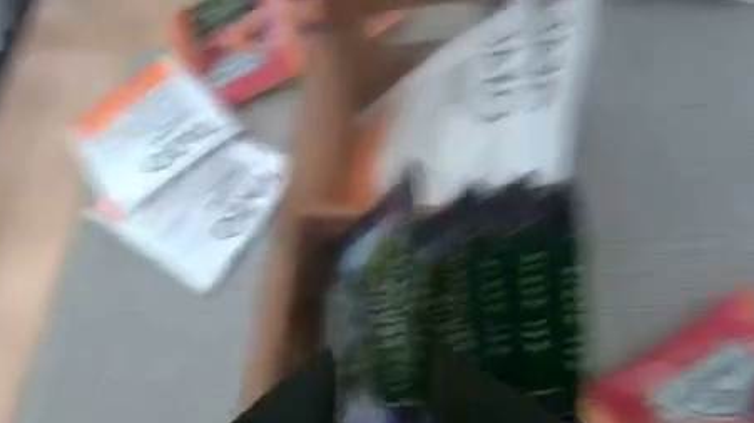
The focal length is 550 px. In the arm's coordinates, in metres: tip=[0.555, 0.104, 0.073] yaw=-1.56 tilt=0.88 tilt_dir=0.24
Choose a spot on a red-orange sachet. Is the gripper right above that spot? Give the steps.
Red-orange sachet: pixel (726, 390)
Spot straight below the gripper: (390, 396)
Offset right in the image: about 0.088 m
Offset up in the image: about 0.015 m
Image right, in the arm's axes = (cos(yaw), sin(yaw)) = (cos(-1.56), sin(-1.56)) = (0.011, -1.000)
Image up, in the arm's axes = (-sin(yaw), cos(yaw)) = (1.000, 0.011)
Move = offset right * image right + offset up * image up = 0.088 * (0.011, -1.000) + 0.015 * (1.000, 0.011) = (0.016, -0.088) m
New position = tip + move = (0.555, 0.104) + (0.016, -0.088) = (0.571, 0.016) m
Length of the move = sqrt(0.016^2 + (-0.088)^2) = 0.089 m
Lined up (within 0.02 m)? 0.089 >= 0.02, so no
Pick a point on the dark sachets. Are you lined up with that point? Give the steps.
Dark sachets: pixel (483, 298)
Spot straight below the gripper: (390, 396)
Offset right in the image: about 0.021 m
Offset up in the image: about 0.019 m
Image right, in the arm's axes = (cos(yaw), sin(yaw)) = (cos(-1.56), sin(-1.56)) = (0.011, -1.000)
Image up, in the arm's axes = (-sin(yaw), cos(yaw)) = (1.000, 0.011)
Move = offset right * image right + offset up * image up = 0.021 * (0.011, -1.000) + 0.019 * (1.000, 0.011) = (0.019, -0.021) m
New position = tip + move = (0.555, 0.104) + (0.019, -0.021) = (0.574, 0.083) m
Length of the move = sqrt(0.019^2 + (-0.021)^2) = 0.028 m
Lined up (within 0.02 m)? 0.028 >= 0.02, so no
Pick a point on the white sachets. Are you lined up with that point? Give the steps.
White sachets: pixel (509, 72)
Spot straight below the gripper: (390, 396)
Offset right in the image: about 0.036 m
Offset up in the image: about 0.089 m
Image right, in the arm's axes = (cos(yaw), sin(yaw)) = (cos(-1.56), sin(-1.56)) = (0.011, -1.000)
Image up, in the arm's axes = (-sin(yaw), cos(yaw)) = (1.000, 0.011)
Move = offset right * image right + offset up * image up = 0.036 * (0.011, -1.000) + 0.089 * (1.000, 0.011) = (0.089, -0.035) m
New position = tip + move = (0.555, 0.104) + (0.089, -0.035) = (0.644, 0.069) m
Length of the move = sqrt(0.089^2 + (-0.035)^2) = 0.096 m
Lined up (within 0.02 m)? 0.096 >= 0.02, so no
